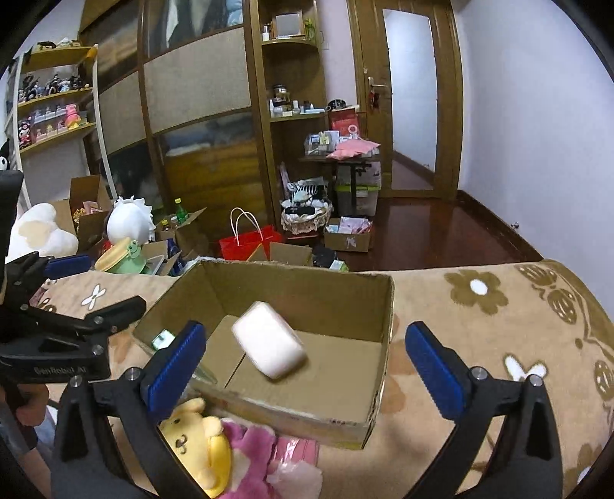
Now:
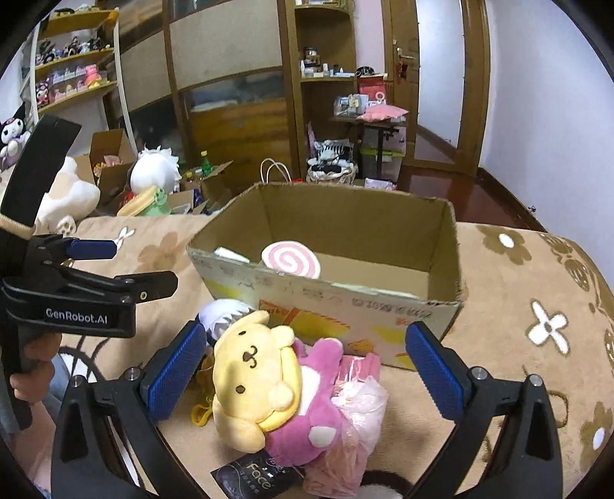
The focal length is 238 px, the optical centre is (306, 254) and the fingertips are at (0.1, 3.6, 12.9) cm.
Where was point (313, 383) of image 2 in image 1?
[244, 465]
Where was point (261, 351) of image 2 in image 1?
[190, 440]
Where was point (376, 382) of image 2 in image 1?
[310, 465]
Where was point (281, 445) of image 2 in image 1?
out of view
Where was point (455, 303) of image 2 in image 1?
[366, 422]
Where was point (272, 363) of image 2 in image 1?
[201, 450]
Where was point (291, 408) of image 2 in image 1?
[218, 488]
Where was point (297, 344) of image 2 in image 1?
[232, 428]
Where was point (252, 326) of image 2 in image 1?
[186, 415]
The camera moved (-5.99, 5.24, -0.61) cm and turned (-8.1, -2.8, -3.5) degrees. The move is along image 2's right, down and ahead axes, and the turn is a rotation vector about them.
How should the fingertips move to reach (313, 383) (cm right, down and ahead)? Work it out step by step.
Same point in image 1: (244, 465)
Lens distortion: too large to triangulate
Depth by eye ≈ 16.5 cm
Right of the camera ≈ 0.6 cm
Down from the camera ≈ 10.0 cm
From the fingertips = (right, down, depth) - fingertips = (0.6, 10.0, 16.5) - (0.1, 3.6, 12.9) = (0.5, 6.4, 3.6) cm
Between the fingers? no
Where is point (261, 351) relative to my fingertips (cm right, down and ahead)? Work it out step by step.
Same point in image 1: (190, 440)
Lens distortion: too large to triangulate
Depth by eye ≈ 15.5 cm
Right of the camera ≈ -3.2 cm
Down from the camera ≈ 6.8 cm
From the fingertips = (right, down, depth) - fingertips = (-3.2, 6.8, 15.5) - (0.1, 3.6, 12.9) = (-3.3, 3.2, 2.6) cm
Between the fingers? no
